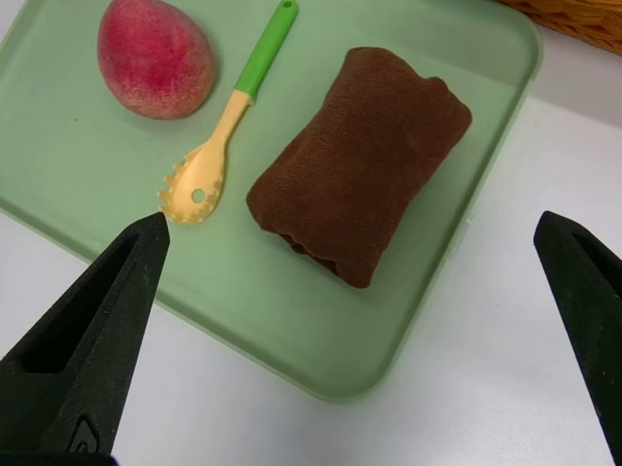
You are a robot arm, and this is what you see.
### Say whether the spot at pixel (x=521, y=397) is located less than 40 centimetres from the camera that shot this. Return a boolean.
True

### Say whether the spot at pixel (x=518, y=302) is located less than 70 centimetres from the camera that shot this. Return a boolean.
True

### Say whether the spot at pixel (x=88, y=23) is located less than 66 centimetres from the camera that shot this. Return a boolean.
True

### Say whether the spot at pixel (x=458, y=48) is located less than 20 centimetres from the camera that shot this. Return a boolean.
False

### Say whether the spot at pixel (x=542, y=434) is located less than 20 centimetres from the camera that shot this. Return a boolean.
False

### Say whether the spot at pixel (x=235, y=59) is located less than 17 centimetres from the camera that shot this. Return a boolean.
False

